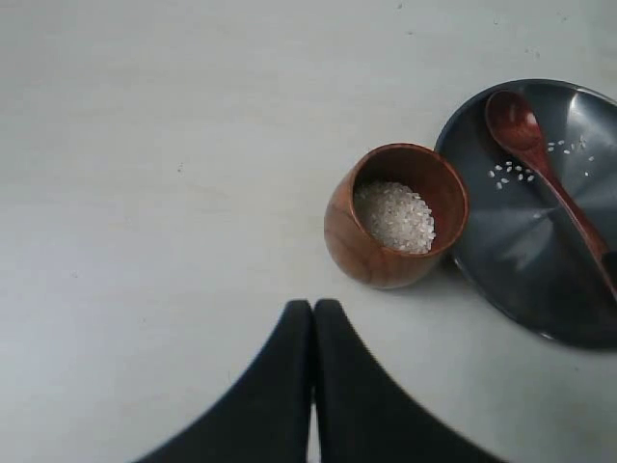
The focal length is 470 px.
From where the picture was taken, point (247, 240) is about 0.311 m away.
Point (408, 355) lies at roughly 0.298 m from the camera.
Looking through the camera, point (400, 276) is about 0.261 m away.
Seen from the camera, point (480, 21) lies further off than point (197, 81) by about 0.062 m.
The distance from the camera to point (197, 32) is 0.368 m.
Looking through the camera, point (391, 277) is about 0.263 m away.
